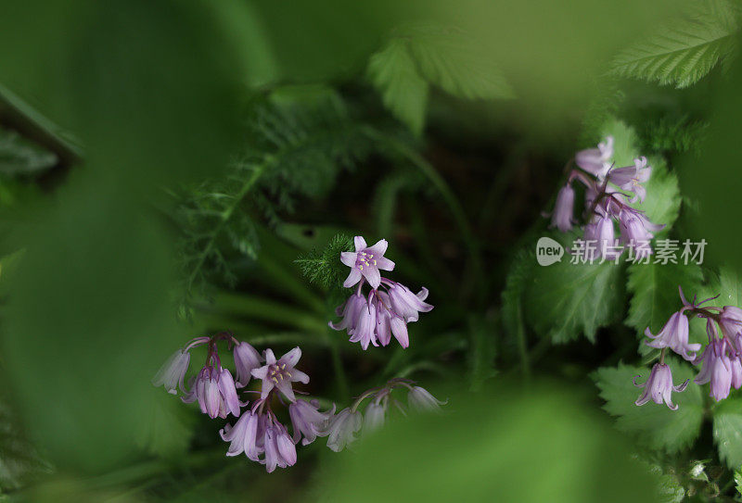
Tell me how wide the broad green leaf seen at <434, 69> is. 58 mm or so.
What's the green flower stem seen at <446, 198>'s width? Probably around 6 mm.
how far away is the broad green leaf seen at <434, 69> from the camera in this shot About 361 mm.
